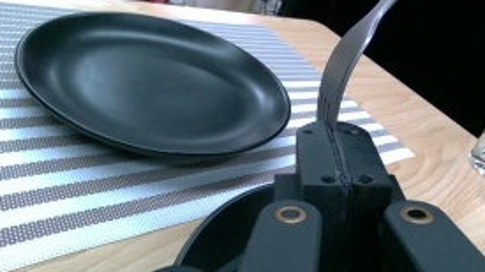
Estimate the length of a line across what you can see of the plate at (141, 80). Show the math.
Physical size ~ 19.9 cm
Edges: (16, 55), (288, 116)
Size in pixels = sqrt((288 - 16)**2 + (116 - 55)**2) = 279 px
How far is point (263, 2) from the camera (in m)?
1.99
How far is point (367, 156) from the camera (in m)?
0.10
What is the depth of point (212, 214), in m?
0.20
